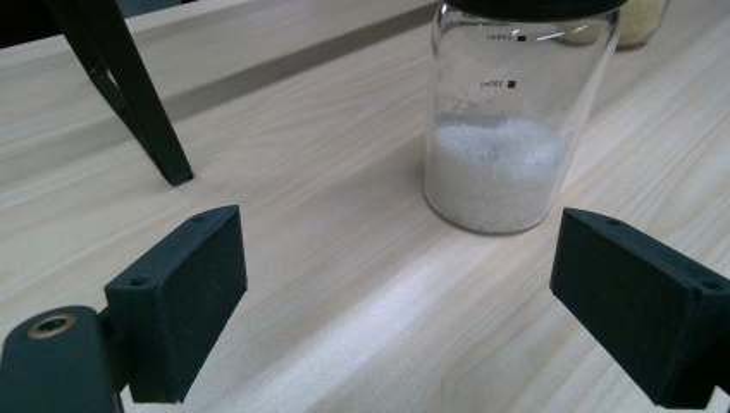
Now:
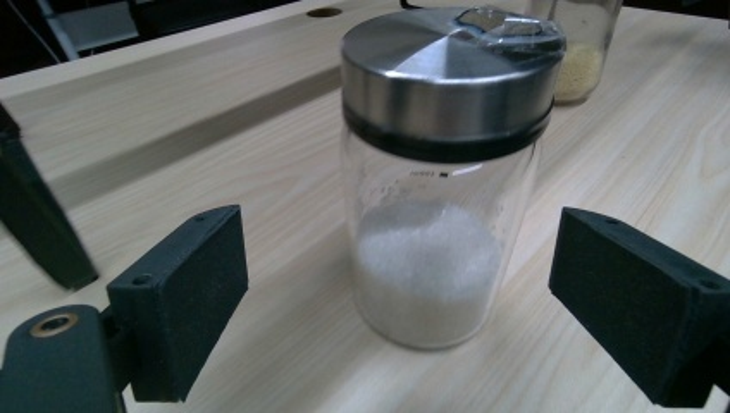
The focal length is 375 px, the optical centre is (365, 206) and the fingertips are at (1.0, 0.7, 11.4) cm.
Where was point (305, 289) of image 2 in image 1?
[377, 189]
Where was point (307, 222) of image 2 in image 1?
[375, 140]
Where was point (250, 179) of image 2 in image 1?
[318, 107]
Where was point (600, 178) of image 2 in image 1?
[658, 109]
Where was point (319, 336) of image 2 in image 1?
[393, 223]
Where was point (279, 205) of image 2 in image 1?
[348, 126]
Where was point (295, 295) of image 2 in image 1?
[368, 193]
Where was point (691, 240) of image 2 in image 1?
out of view
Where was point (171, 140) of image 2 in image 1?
[243, 76]
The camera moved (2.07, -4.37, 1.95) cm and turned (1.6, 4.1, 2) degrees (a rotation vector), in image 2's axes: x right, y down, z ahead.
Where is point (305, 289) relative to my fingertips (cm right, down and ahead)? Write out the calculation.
Match in image 1: (377, 189)
Lens distortion: small
With the camera's turn undone = (377, 189) rotated by (-1.6, -4.1, -2) degrees = (350, 200)
Disparity in y = 200 − 289 = -89 px
Pixels from centre = 200 − 206 = -6 px
Depth = (focal length × move down − pixels from centre × move ahead) ÷ disparity = (375 × (-4.37) − (-6) × 1.95) ÷ (-89) = (-1638.75 − (-11.7)) ÷ (-89) = -1627.05 ÷ (-89) = 18.3 cm
Right of the camera = (x − centre x) × depth ÷ focal length = (305 − 365) × 18.3 ÷ 375 = -2.9 cm
Down from the camera = (y − centre y) × depth ÷ focal length = (289 − 206) × 18.3 ÷ 375 = 4.1 cm
From the fingertips = (right, down, depth) − fingertips = (-2.9, 4.1, 18.3) − (1.0, 0.7, 11.4) = (-3.9, 3.4, 6.9) cm
Between the fingers? no
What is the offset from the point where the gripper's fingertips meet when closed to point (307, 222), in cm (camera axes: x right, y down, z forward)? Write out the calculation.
Match in image 1: (375, 140)
Lens distortion: small
With the camera's turn undone = (375, 140) rotated by (-1.6, -4.1, -2) degrees = (346, 151)
Disparity in y = 151 − 222 = -71 px
Pixels from centre = 151 − 206 = -55 px
Depth = (focal length × move down − pixels from centre × move ahead) ÷ disparity = (375 × (-4.37) − (-55) × 1.95) ÷ (-71) = (-1638.75 − (-107.25)) ÷ (-71) = -1531.5 ÷ (-71) = 21.6 cm
Right of the camera = (x − centre x) × depth ÷ focal length = (307 − 365) × 21.6 ÷ 375 = -3.3 cm
Down from the camera = (y − centre y) × depth ÷ focal length = (222 − 206) × 21.6 ÷ 375 = 0.9 cm
From the fingertips = (right, down, depth) − fingertips = (-3.3, 0.9, 21.6) − (1.0, 0.7, 11.4) = (-4.3, 0.2, 10.2) cm
Between the fingers? no
